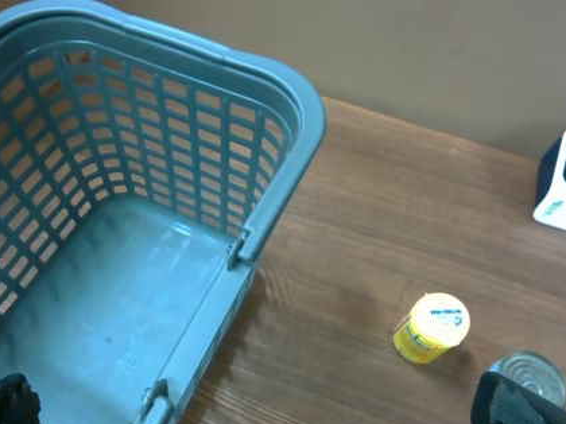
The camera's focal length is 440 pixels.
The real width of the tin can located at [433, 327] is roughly 2.1 inches.
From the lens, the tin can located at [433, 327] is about 17.5 inches away.
